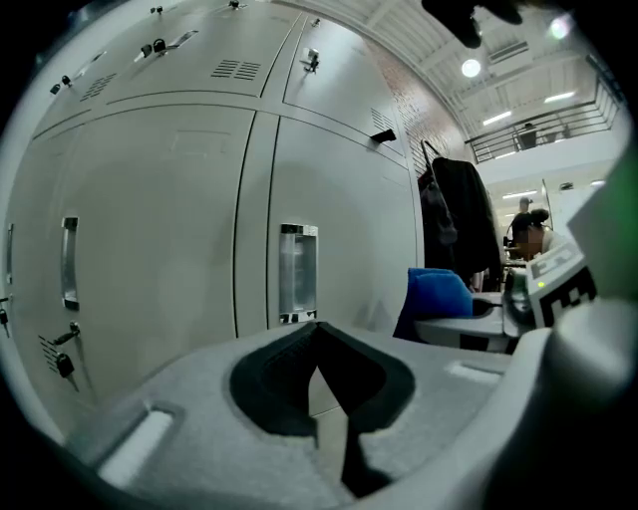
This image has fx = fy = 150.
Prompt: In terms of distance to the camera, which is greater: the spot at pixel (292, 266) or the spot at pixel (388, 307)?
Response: spot at pixel (388, 307)

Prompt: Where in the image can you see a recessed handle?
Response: (297, 272)

